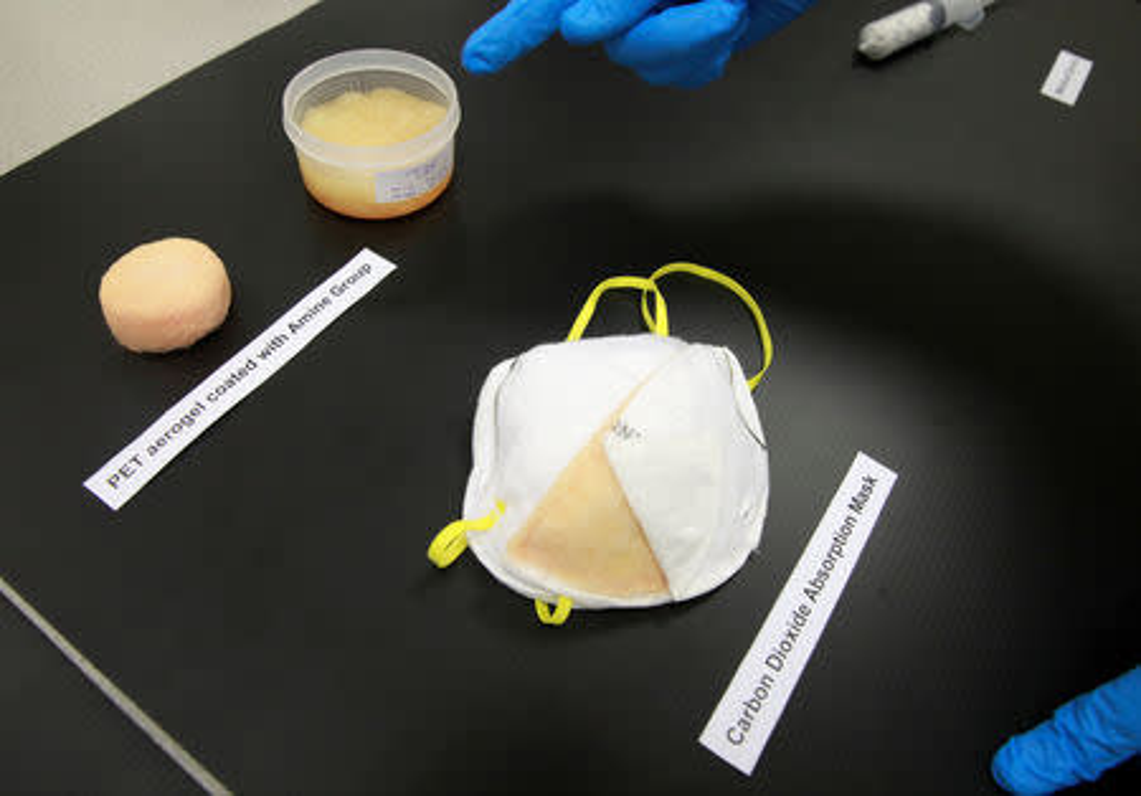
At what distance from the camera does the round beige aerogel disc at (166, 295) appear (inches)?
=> 16.3 in.
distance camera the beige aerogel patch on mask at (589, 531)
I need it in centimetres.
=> 37.9 cm.
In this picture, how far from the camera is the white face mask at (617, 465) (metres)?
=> 0.376 m.
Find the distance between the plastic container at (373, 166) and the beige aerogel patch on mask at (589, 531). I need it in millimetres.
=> 204 mm.
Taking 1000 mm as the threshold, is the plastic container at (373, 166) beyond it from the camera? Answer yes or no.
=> No.
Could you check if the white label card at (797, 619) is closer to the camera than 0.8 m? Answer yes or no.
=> Yes.
